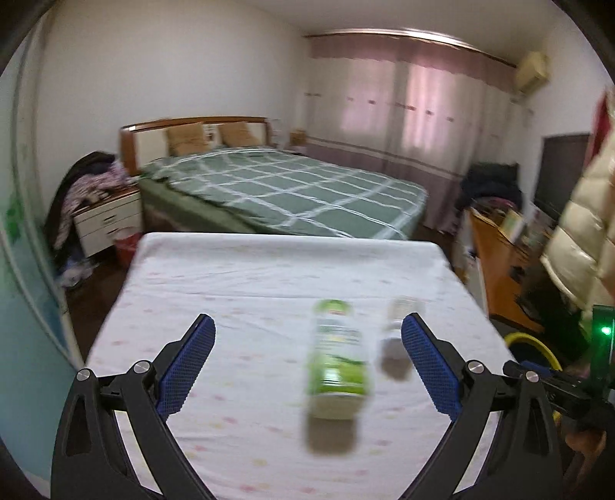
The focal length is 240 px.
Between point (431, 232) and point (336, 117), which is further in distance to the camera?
point (336, 117)

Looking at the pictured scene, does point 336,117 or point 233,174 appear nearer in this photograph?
point 233,174

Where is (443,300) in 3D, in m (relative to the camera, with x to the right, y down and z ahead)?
(0.242, 0.083, 0.358)

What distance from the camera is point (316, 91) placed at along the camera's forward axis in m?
2.897

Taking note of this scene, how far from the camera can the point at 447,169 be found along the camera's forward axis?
2.378 m

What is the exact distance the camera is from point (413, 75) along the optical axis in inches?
83.61

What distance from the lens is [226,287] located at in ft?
1.107

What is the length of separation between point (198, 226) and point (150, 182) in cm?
84.8

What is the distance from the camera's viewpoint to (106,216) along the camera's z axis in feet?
4.239

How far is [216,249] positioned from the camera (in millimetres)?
394

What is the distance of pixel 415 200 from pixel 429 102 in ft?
5.691

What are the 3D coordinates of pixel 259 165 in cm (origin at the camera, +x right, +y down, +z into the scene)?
(-42.4, -81.3, 204.8)

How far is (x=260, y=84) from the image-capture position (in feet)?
8.096

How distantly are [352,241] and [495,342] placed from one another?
330mm

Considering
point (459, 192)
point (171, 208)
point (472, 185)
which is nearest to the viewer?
point (171, 208)

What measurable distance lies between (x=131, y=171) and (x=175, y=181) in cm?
68.4

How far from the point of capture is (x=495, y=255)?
38.96 inches
